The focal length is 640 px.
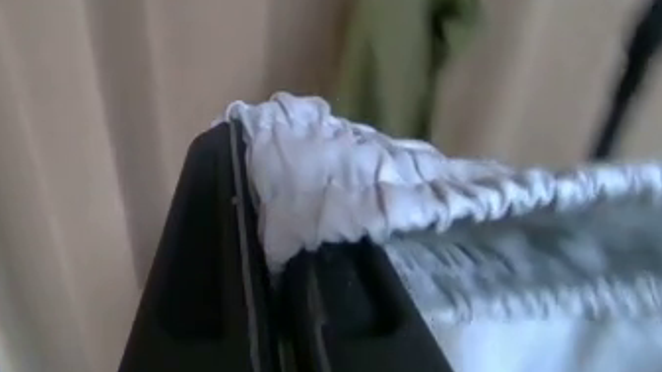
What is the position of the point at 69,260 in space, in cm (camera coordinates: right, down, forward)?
(-29.5, 8.6, 68.9)

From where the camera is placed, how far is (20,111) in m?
0.560

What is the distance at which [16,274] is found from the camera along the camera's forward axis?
667mm

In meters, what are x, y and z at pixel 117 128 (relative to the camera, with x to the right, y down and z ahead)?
(-0.216, -0.058, 0.622)

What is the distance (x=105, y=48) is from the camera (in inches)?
22.22

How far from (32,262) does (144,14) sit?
0.311 metres

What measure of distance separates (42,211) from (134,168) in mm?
108

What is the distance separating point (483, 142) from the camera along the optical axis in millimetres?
900

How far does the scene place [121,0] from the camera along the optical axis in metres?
0.545

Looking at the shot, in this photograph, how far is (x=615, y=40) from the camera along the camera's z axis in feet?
2.989

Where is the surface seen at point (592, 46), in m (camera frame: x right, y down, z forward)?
(0.327, -0.180, 0.890)

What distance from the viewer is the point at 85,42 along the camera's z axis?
55.1 cm

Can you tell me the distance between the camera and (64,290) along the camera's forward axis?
0.711 metres

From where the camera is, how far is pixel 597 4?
0.846m

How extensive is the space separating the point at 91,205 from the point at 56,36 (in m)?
0.201
